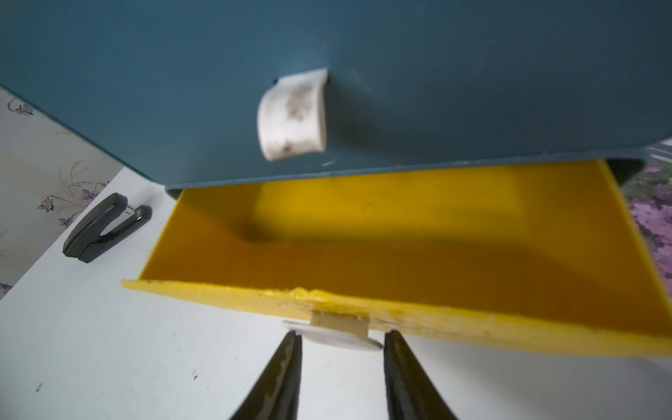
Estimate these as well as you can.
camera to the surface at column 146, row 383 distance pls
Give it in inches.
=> 9.0in
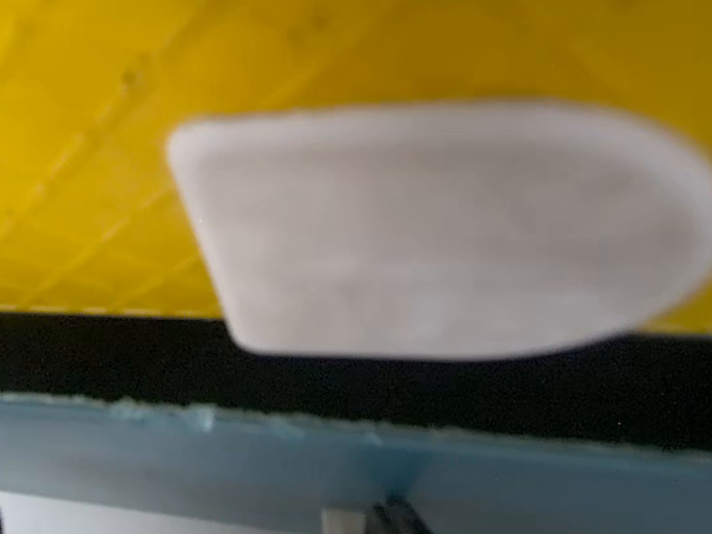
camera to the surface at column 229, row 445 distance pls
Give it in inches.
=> 3.5in
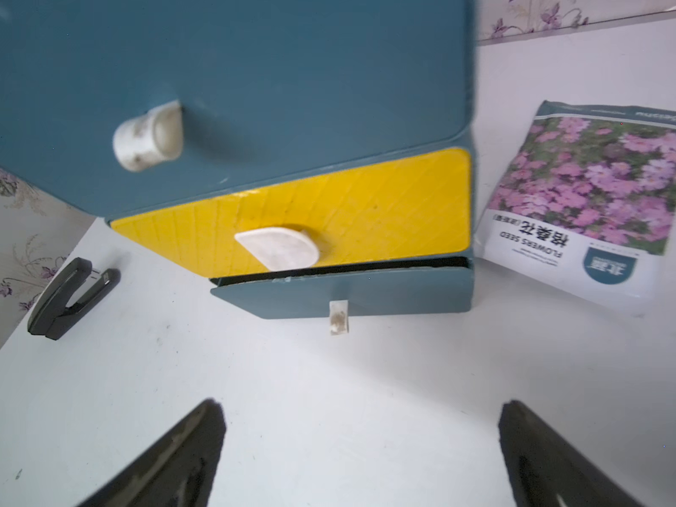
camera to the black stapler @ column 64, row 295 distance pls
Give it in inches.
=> 14.4in
